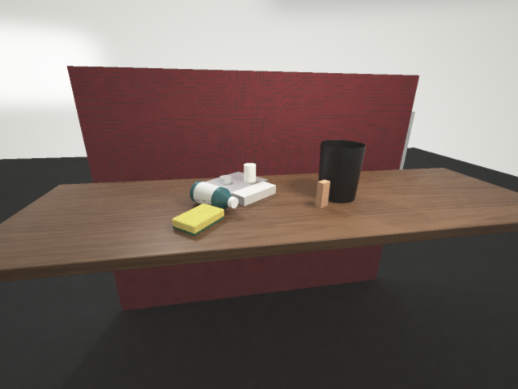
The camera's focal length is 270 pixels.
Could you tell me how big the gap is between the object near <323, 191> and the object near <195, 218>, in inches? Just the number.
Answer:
10.8
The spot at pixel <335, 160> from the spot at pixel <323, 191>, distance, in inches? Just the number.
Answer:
3.9
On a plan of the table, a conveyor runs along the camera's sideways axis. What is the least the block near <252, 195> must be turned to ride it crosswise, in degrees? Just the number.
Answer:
42
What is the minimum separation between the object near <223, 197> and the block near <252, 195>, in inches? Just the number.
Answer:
1.1
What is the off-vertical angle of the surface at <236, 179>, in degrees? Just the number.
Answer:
90
